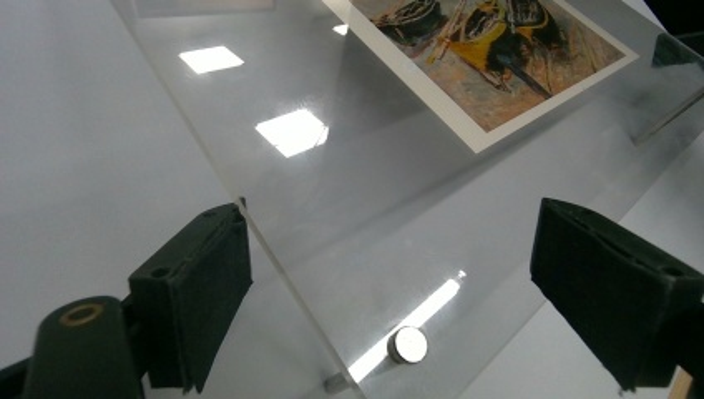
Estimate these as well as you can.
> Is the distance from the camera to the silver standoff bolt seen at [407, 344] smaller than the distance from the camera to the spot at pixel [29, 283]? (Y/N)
Y
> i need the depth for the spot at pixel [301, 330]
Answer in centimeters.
The camera is 13.4 cm from the spot at pixel [301, 330].
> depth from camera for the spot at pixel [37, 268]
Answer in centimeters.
Depth: 11.1 cm.
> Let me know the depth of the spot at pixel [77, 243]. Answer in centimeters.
11.7 cm from the camera.
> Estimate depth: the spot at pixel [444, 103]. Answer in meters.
0.139 m from the camera.
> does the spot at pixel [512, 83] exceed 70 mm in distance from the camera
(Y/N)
Y
